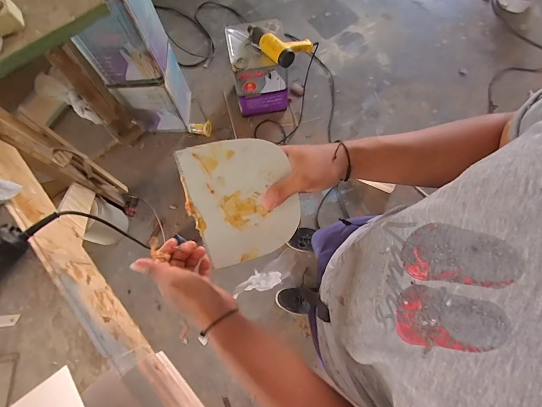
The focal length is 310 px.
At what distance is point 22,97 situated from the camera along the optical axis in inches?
60.33

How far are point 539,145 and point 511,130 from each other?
126mm

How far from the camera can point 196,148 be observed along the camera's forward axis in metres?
0.331

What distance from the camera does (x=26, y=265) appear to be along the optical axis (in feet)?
1.848

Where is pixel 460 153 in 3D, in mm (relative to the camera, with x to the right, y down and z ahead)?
(216, -57, 356)

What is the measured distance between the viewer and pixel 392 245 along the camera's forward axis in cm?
33.1

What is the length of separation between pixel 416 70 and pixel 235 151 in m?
1.684

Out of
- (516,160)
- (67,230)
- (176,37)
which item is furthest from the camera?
(176,37)

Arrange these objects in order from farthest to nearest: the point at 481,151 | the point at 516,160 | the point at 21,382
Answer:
1. the point at 21,382
2. the point at 481,151
3. the point at 516,160

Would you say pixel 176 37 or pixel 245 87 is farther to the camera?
pixel 176 37

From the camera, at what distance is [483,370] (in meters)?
0.180

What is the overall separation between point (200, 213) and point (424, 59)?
5.891ft

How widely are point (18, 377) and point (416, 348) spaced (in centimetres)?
63.9

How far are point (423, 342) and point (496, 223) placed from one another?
0.099 meters

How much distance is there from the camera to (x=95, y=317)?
1.929 feet

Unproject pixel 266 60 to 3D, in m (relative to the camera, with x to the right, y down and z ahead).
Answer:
(-0.018, -0.580, 1.264)

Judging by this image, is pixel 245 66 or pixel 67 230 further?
pixel 245 66

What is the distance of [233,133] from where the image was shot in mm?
1603

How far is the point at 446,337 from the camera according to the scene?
0.213 m

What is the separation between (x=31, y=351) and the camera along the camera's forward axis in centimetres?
53.4

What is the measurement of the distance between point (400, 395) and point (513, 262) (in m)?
0.123

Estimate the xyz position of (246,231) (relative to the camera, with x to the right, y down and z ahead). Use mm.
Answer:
(-29, 34, 372)
